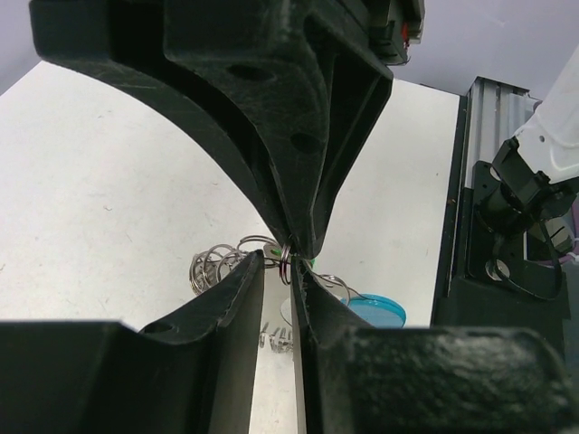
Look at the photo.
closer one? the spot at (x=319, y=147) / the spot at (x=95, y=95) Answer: the spot at (x=319, y=147)
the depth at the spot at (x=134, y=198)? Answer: 18.6 inches
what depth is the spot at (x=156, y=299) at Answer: 16.0 inches
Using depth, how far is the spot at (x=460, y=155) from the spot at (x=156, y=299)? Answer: 19.0 inches
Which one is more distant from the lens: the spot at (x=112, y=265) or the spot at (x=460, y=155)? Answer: the spot at (x=460, y=155)
